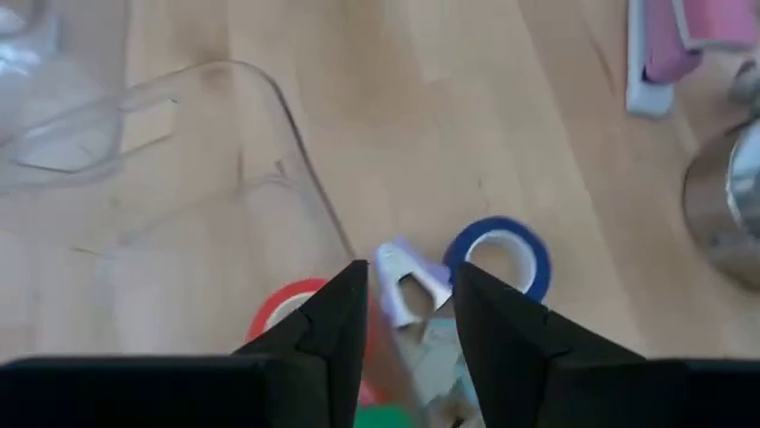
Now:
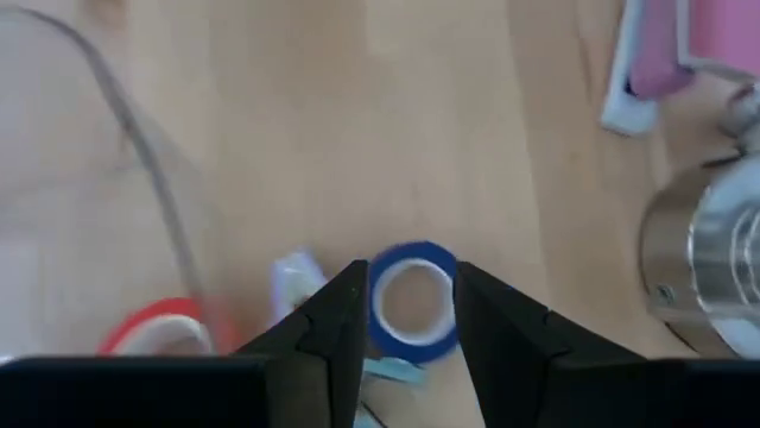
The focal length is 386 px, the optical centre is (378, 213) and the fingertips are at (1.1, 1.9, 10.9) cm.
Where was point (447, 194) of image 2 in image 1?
[508, 180]
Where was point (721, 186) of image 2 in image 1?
[745, 146]
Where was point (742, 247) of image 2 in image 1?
out of view
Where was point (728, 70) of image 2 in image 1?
[726, 46]
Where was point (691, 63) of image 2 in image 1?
[694, 45]
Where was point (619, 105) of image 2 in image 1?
[640, 92]
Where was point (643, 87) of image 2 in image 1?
[657, 71]
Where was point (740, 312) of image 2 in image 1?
out of view
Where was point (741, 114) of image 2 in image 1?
[749, 83]
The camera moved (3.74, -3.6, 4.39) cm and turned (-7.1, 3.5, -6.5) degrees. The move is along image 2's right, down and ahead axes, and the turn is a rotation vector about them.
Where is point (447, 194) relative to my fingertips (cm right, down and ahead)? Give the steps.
In image 1: (508, 180)
Lens distortion: small
With the camera's turn undone = (508, 180) rotated by (7.1, -3.5, 6.5) degrees = (490, 146)
Shift in y = 146 − 194 = -48 px
Pixels from centre = 146 − 213 = -67 px
Depth = (focal length × move down − pixels from centre × move ahead) ÷ shift = (386 × (-3.6) − (-67) × 4.39) ÷ (-48) = (-1389.6 − (-294.13)) ÷ (-48) = -1095.47 ÷ (-48) = 22.8 cm
Right of the camera = (x − centre x) × depth ÷ focal length = (447 − 378) × 22.8 ÷ 386 = 4.1 cm
Down from the camera = (y − centre y) × depth ÷ focal length = (194 − 213) × 22.8 ÷ 386 = -1.1 cm
Offset = (right, down, depth) − fingertips = (4.1, -1.1, 22.8) − (1.1, 1.9, 10.9) = (3.0, -3.0, 11.9) cm
Between the fingers? no
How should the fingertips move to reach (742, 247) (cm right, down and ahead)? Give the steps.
In image 1: out of view, so can't triangulate
Depth ≈ 20.2 cm
Right of the camera ≈ 19.3 cm
Down from the camera ≈ 1.8 cm
Offset = (right, down, depth) − fingertips = (19.3, 1.8, 20.2) − (1.1, 1.9, 10.9) = (18.2, -0.1, 9.3) cm
Between the fingers? no
